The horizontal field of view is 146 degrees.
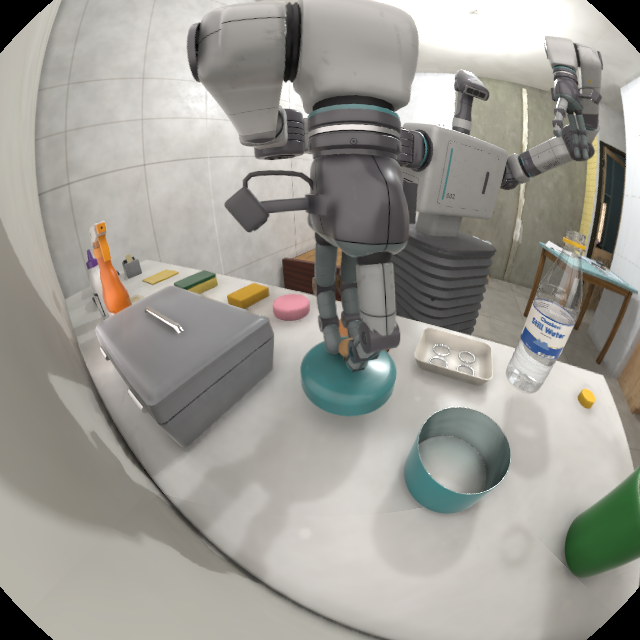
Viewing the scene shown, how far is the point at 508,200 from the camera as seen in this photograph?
2219mm

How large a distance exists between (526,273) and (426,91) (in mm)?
2682

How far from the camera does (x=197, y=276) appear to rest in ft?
1.82

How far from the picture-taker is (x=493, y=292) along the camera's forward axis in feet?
7.85

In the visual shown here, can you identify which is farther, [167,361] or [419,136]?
[419,136]

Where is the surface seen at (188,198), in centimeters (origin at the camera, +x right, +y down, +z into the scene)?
(-71.8, -66.4, 113.1)

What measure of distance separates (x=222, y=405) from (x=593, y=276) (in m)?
2.27

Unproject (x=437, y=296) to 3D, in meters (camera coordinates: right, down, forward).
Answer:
(0.369, -0.074, 0.728)

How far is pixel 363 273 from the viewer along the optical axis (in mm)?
138

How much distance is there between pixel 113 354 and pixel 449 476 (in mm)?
374

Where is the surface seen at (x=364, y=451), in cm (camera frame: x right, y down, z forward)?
(4.3, 12.6, 21.5)

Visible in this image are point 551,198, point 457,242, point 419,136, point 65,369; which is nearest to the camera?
point 65,369

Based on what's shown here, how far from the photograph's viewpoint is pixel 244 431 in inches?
9.33

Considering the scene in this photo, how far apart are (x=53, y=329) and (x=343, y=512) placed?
1.047ft

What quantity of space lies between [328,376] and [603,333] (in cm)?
293.2

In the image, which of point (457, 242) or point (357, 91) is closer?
point (357, 91)

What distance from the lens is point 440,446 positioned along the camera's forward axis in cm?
20.6

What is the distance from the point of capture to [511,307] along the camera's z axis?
208.5cm

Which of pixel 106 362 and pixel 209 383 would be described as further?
pixel 106 362

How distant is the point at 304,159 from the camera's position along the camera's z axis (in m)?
1.85

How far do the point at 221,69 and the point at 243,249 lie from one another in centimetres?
163.1

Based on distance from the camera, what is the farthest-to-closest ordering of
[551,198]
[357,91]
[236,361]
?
[551,198]
[236,361]
[357,91]

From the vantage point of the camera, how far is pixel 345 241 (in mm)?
129
